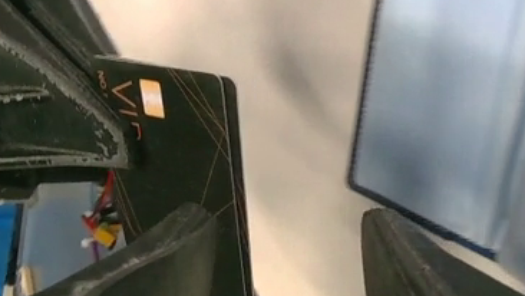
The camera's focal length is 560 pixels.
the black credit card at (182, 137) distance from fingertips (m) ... 0.04
